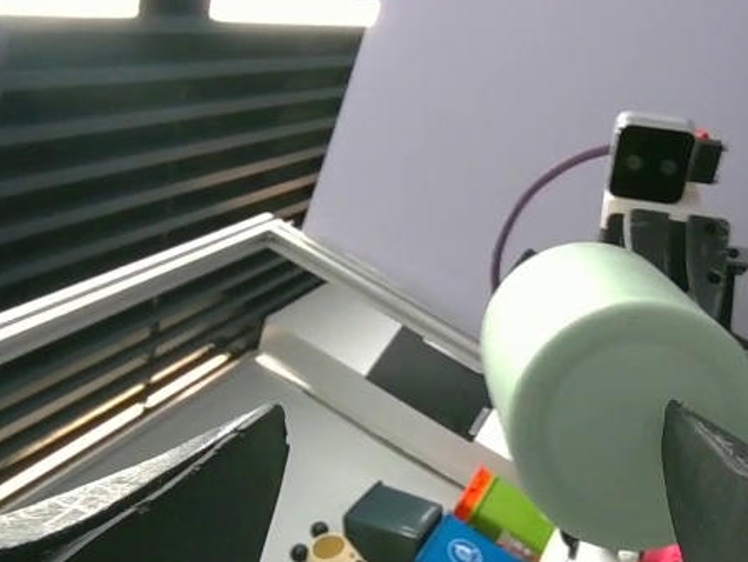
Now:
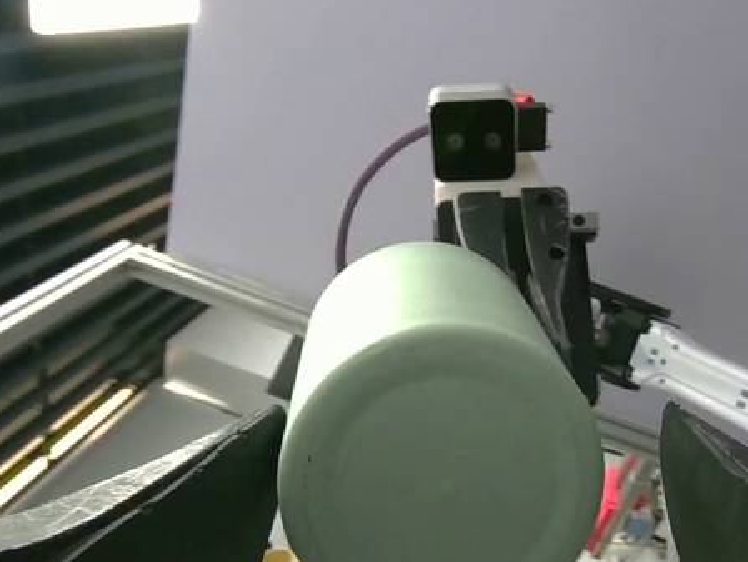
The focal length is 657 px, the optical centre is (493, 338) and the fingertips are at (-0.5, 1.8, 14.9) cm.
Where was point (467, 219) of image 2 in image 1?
[636, 232]
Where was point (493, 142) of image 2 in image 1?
[668, 169]
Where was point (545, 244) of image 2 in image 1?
[704, 268]
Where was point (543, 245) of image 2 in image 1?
[703, 269]
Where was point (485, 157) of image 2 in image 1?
[659, 181]
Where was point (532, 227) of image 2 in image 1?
[694, 251]
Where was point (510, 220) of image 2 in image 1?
[675, 241]
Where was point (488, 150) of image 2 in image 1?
[663, 175]
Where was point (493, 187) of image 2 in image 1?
[662, 209]
